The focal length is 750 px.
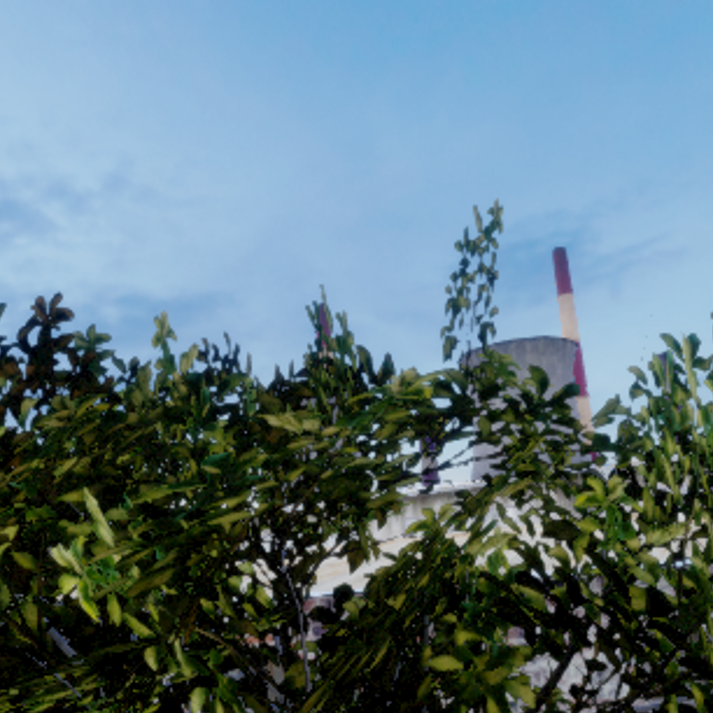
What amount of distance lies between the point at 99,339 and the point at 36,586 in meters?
2.89

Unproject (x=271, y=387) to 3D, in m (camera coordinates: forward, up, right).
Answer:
(5.78, -0.29, -0.63)

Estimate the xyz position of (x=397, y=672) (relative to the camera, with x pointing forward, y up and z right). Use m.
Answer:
(6.02, -2.71, 0.35)

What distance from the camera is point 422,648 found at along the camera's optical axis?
132 inches

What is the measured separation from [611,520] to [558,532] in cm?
81

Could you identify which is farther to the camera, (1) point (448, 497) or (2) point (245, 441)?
(1) point (448, 497)

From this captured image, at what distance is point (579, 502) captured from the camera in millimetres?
3548

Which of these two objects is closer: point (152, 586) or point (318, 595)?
point (152, 586)

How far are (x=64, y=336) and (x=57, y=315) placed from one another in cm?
13

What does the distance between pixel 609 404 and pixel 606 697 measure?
5.72 metres

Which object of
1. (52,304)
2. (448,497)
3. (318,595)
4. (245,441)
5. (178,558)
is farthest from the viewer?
(448,497)

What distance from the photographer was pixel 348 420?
2.15m

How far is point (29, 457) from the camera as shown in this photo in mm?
2544

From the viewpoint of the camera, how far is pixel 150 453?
325 cm

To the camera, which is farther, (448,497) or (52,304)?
(448,497)

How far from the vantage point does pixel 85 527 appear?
3347 millimetres

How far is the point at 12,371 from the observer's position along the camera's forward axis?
373cm

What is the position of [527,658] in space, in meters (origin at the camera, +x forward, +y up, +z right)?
(3.33, -1.45, 0.81)

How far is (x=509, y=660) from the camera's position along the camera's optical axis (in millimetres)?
3058

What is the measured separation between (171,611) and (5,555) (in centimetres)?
115

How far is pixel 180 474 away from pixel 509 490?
5.68 ft

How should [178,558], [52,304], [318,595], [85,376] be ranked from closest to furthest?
1. [178,558]
2. [52,304]
3. [85,376]
4. [318,595]

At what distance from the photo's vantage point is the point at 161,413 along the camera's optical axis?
3.39 meters
